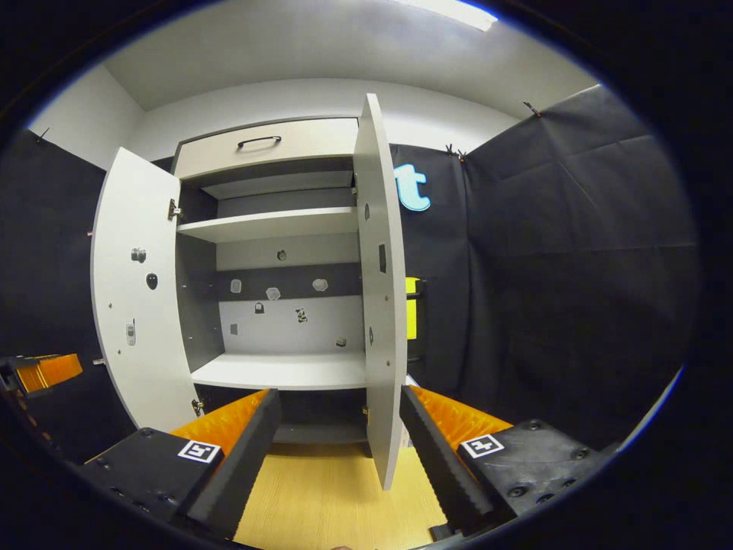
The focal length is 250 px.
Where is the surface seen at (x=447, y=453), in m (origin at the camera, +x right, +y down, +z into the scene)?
(0.036, 0.080, 0.068)

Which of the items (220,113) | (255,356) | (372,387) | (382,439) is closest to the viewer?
(382,439)

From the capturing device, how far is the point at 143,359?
0.324m

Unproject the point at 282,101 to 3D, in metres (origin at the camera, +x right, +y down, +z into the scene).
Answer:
(-0.483, -1.284, 1.117)

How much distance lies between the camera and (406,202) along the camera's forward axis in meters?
1.126

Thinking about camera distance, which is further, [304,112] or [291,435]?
[304,112]

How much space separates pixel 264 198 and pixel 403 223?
0.631 m

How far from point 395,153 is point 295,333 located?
1.096 meters

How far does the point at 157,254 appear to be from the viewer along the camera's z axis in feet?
1.366

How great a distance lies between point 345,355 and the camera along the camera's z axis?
778 mm

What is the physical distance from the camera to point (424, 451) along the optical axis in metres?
0.086

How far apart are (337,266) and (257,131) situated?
57.5cm

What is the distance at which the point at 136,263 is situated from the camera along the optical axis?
1.110 feet

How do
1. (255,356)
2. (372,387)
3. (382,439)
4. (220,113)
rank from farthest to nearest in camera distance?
(220,113) > (255,356) > (372,387) > (382,439)

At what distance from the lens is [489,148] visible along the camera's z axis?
100.3 centimetres

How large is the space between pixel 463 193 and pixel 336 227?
2.742ft

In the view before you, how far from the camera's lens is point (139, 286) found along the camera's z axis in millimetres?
346

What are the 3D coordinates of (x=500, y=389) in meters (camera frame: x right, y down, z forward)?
(0.684, 0.620, 0.947)

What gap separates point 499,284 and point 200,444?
1.178 meters

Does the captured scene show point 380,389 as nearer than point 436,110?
Yes

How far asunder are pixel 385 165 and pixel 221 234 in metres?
0.590

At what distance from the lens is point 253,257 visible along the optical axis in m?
0.800

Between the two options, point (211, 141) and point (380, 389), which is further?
point (211, 141)
